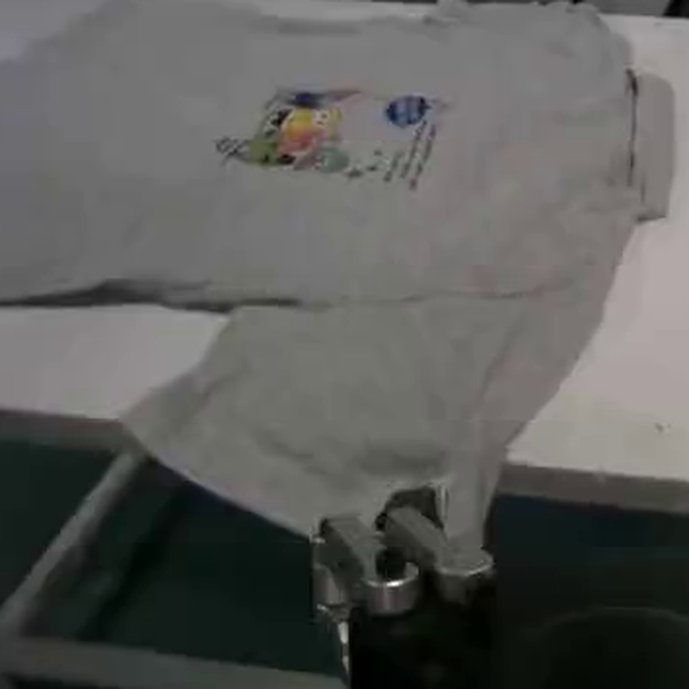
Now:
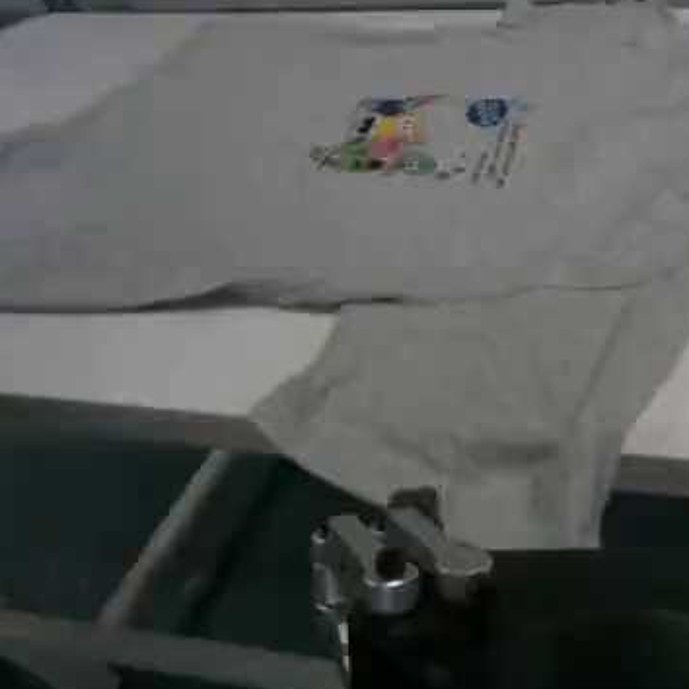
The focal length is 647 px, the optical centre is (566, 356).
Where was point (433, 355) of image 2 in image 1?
[324, 360]
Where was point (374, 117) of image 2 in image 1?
[289, 110]
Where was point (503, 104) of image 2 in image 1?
[423, 103]
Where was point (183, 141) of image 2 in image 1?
[80, 124]
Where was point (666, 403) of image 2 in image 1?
[556, 413]
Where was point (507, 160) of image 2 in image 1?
[421, 161]
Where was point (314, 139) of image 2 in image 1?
[223, 130]
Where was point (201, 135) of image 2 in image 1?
[101, 119]
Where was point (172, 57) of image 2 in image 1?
[75, 33]
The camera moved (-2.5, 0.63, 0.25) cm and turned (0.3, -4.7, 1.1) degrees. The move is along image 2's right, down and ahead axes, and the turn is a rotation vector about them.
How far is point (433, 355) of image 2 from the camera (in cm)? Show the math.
In image 1: (324, 360)
Lens distortion: small
Without the rotation = (324, 360) rotated by (-0.3, 4.7, -1.1) degrees = (383, 367)
Parallax in x = 383 - 433 = -50 px
Pixels from centre = 383 - 566 = -183 px
Depth = (focal length × move right - pixels from centre × move ahead) / parallax = (647 × (-2.5) - (-183) × 0.25) / (-50) = (-1617.5 - (-45.75)) / (-50) = -1571.75 / (-50) = 31.4 cm
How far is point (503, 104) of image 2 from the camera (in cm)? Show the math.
In image 1: (423, 103)
Lens distortion: small
Without the rotation = (423, 103) rotated by (-0.3, 4.7, -1.1) degrees = (473, 113)
Parallax in x = 473 - 503 = -30 px
Pixels from centre = 473 - 566 = -93 px
Depth = (focal length × move right - pixels from centre × move ahead) / parallax = (647 × (-2.5) - (-93) × 0.25) / (-30) = (-1617.5 - (-23.25)) / (-30) = -1594.25 / (-30) = 53.1 cm
